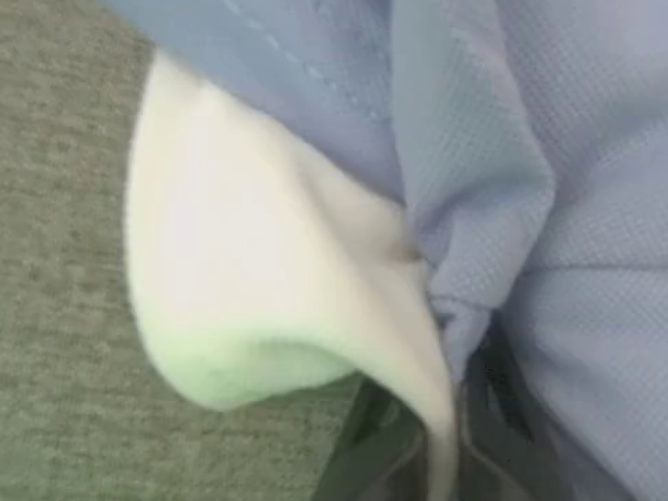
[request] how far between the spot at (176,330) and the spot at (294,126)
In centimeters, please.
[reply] 2.9 cm or so.
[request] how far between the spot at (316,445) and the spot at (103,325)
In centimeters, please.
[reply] 3.4 cm or so.
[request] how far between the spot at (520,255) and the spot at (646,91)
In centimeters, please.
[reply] 2.8 cm or so.
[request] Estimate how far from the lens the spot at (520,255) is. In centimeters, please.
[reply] 8.3 cm.
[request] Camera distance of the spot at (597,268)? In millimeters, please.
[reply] Looks like 87 mm.
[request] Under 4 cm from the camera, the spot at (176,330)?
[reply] No
